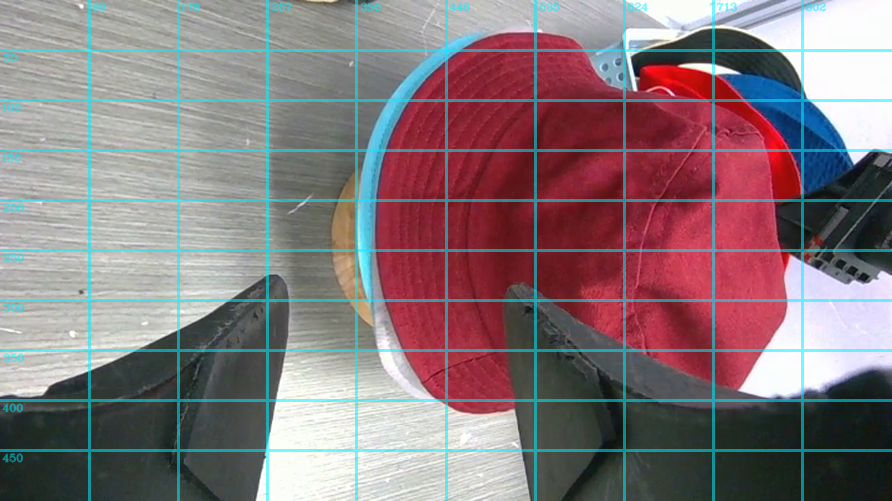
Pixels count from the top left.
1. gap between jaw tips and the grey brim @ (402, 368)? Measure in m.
The grey brim @ (402, 368) is 0.165 m away.
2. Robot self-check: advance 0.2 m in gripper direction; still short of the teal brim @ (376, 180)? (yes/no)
No
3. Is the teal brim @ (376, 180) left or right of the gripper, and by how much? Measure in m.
From here, 0.011 m left.
